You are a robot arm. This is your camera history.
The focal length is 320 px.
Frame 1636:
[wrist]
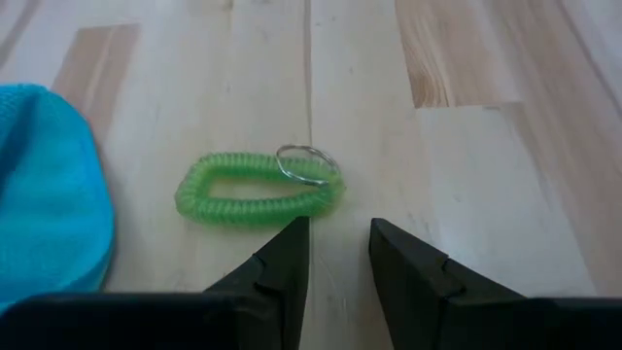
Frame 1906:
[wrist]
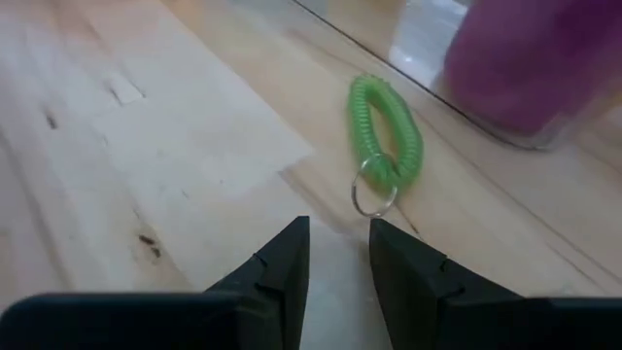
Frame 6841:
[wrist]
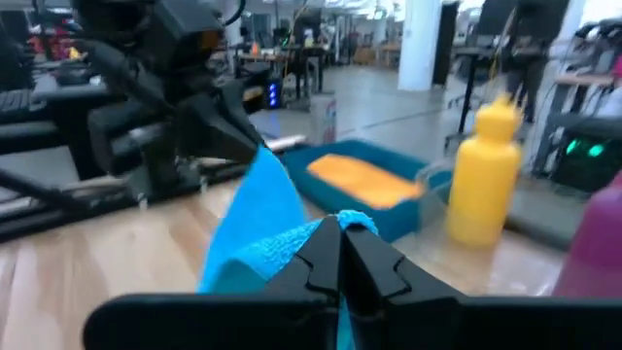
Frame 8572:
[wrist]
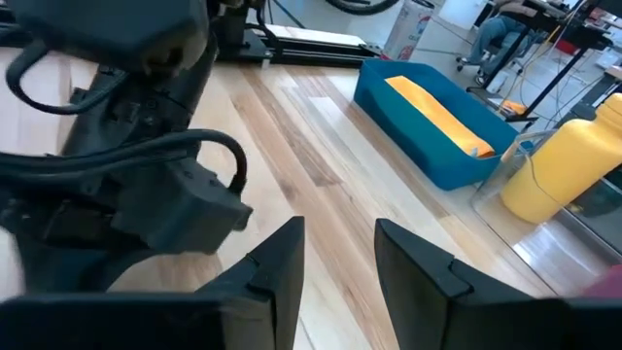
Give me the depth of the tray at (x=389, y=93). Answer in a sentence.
Measured from the camera, the tray at (x=389, y=93) is 18.8 inches away.
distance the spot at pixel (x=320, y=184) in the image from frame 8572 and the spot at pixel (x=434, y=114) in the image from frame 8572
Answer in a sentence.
A string stretched from the spot at pixel (x=320, y=184) in the image from frame 8572 to the spot at pixel (x=434, y=114) in the image from frame 8572 would measure 11.2 inches.
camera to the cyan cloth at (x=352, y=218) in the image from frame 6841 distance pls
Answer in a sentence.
The cyan cloth at (x=352, y=218) in the image from frame 6841 lies at roughly 4.0 inches from the camera.
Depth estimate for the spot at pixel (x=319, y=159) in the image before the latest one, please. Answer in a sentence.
The estimated depth of the spot at pixel (x=319, y=159) in the image before the latest one from the camera is 24.4 inches.
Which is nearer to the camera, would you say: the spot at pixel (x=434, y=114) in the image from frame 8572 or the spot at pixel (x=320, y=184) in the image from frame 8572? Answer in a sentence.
Checking the spot at pixel (x=434, y=114) in the image from frame 8572 against the spot at pixel (x=320, y=184) in the image from frame 8572, the one with less depth is the spot at pixel (x=320, y=184) in the image from frame 8572.
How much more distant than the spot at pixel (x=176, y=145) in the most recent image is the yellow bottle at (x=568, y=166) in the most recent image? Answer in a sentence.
The depth gap between the spot at pixel (x=176, y=145) in the most recent image and the farther yellow bottle at (x=568, y=166) in the most recent image is 8.9 inches.
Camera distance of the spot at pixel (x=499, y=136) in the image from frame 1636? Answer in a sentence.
In camera coordinates, the spot at pixel (x=499, y=136) in the image from frame 1636 has a depth of 4.8 inches.
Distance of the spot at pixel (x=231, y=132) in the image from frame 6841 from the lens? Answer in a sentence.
The camera sees the spot at pixel (x=231, y=132) in the image from frame 6841 at a depth of 10.4 inches.
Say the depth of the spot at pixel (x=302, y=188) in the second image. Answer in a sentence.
The spot at pixel (x=302, y=188) in the second image has a depth from the camera of 5.0 inches.
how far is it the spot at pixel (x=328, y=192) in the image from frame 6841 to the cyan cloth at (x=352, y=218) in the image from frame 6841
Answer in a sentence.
The actual distance between the spot at pixel (x=328, y=192) in the image from frame 6841 and the cyan cloth at (x=352, y=218) in the image from frame 6841 is close to 15.1 inches.
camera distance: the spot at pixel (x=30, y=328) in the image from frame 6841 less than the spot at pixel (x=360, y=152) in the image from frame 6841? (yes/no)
yes
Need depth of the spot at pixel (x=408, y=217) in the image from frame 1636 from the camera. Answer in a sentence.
The depth of the spot at pixel (x=408, y=217) in the image from frame 1636 is 4.4 inches.
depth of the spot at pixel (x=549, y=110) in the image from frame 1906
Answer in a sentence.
The estimated depth of the spot at pixel (x=549, y=110) in the image from frame 1906 from the camera is 5.3 inches.
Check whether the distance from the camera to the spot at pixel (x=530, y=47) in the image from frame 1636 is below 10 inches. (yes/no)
yes
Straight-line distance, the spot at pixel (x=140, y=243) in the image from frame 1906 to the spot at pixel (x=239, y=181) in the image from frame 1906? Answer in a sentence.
Measured point to point, the spot at pixel (x=140, y=243) in the image from frame 1906 and the spot at pixel (x=239, y=181) in the image from frame 1906 are 1.6 inches apart.
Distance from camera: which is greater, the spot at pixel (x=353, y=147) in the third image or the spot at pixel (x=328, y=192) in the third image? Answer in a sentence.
Comparing the spot at pixel (x=328, y=192) in the third image and the spot at pixel (x=353, y=147) in the third image, the more distant object is the spot at pixel (x=353, y=147) in the third image.
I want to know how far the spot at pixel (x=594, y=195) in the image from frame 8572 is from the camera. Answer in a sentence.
Judging by eye, the spot at pixel (x=594, y=195) in the image from frame 8572 is 17.4 inches from the camera.
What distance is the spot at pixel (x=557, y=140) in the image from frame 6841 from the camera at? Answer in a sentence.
The depth of the spot at pixel (x=557, y=140) in the image from frame 6841 is 103.0 inches.
